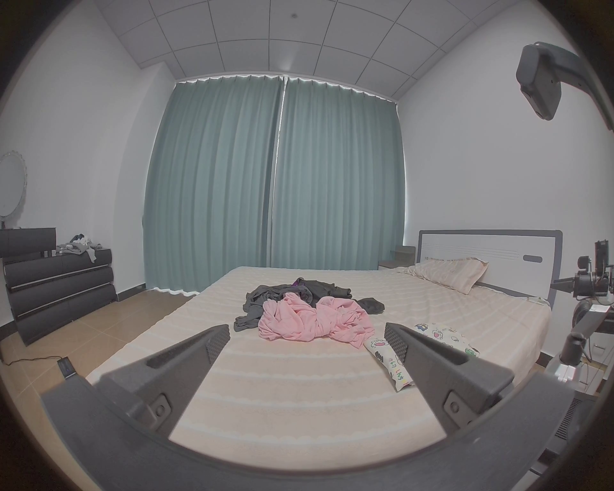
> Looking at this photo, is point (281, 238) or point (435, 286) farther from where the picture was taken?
Point (281, 238)
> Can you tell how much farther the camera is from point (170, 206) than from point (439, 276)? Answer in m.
0.47 m
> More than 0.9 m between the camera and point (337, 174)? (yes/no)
Yes
